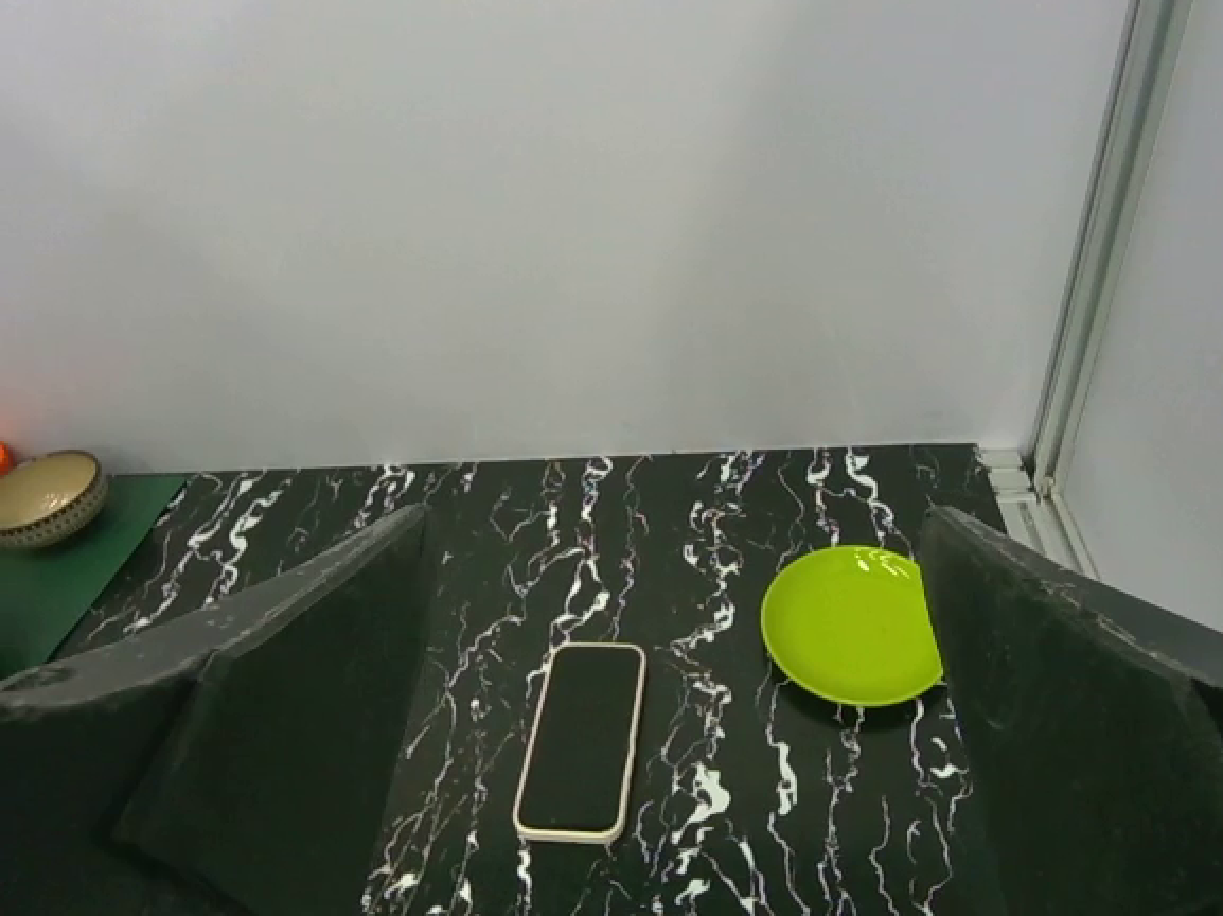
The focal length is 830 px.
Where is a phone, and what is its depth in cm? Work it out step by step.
Position in the image: (581, 745)
Endpoints: (566, 840), (595, 643)
Size in the image = sqrt((595 - 566)^2 + (840 - 643)^2) = 199 px
Real size: about 14.9 cm
Depth = focal length * real size / size in the image = 830 * 14.9 / 199 = 62.1 cm
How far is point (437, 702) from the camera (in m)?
0.643
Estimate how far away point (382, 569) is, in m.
0.121
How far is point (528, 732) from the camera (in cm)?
61.8
